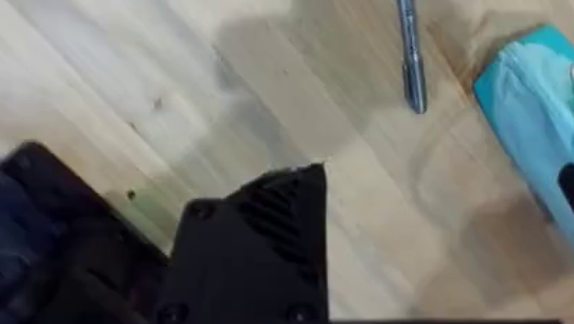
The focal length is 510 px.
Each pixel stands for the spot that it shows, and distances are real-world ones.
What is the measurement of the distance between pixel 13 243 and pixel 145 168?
0.12m

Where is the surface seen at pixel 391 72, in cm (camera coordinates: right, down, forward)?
(8.4, -7.1, 40.1)

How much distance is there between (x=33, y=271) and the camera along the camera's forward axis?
385 millimetres

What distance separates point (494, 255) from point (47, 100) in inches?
16.27

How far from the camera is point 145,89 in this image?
0.39 meters

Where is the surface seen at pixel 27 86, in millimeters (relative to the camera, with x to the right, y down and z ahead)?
(-187, -55, 386)

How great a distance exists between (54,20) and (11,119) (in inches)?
3.27

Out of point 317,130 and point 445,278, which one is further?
point 445,278

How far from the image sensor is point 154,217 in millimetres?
441

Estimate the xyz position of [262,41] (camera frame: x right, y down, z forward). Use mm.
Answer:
(-18, -90, 384)

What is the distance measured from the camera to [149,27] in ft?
1.23

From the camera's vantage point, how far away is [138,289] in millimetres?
421

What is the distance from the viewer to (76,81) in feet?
1.27

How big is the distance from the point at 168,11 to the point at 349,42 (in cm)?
13.5

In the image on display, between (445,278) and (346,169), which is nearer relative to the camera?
(346,169)

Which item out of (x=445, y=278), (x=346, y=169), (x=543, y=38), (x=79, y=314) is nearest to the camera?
(x=79, y=314)

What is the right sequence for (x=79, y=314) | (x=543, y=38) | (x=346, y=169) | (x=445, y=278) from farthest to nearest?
(x=445, y=278) > (x=346, y=169) > (x=543, y=38) > (x=79, y=314)

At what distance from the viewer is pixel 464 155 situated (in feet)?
1.44

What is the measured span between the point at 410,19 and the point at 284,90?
4.36 inches

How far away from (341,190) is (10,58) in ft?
0.88

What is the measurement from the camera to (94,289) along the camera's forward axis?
13.76 inches

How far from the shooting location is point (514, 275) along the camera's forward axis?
0.50 m
